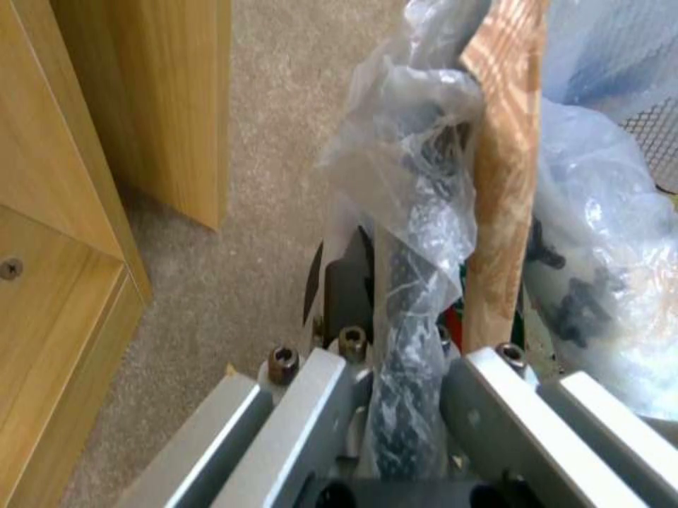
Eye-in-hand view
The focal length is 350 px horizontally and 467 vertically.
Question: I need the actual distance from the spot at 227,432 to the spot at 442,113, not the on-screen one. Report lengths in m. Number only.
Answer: 0.080

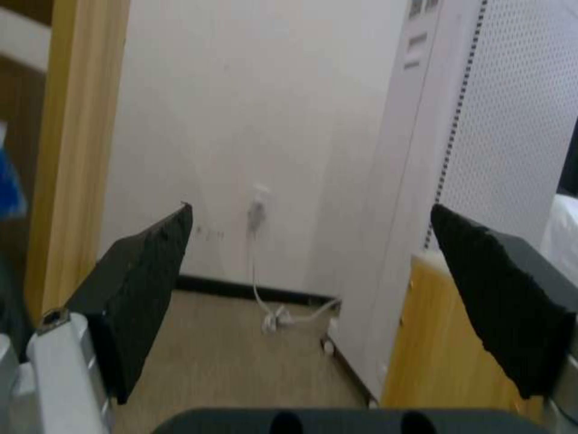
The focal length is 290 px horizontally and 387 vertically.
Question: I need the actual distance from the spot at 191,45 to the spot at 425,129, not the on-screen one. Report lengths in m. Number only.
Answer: 0.803

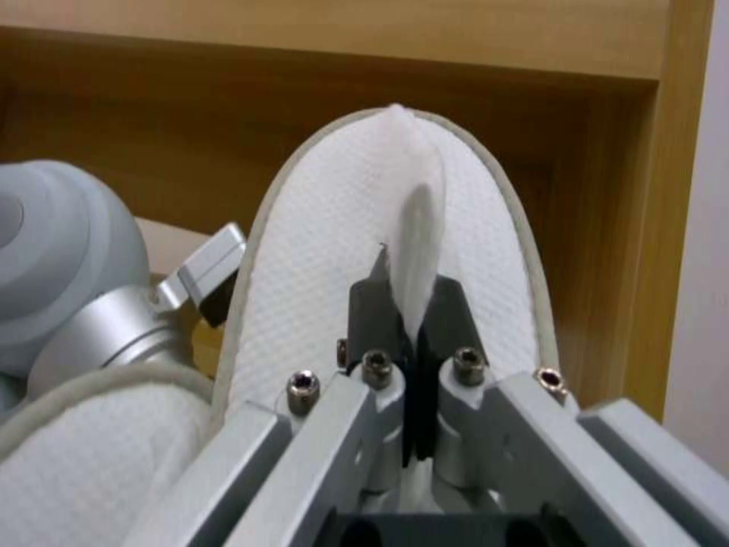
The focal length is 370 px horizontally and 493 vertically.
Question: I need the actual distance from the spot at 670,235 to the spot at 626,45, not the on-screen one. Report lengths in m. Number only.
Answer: 0.100

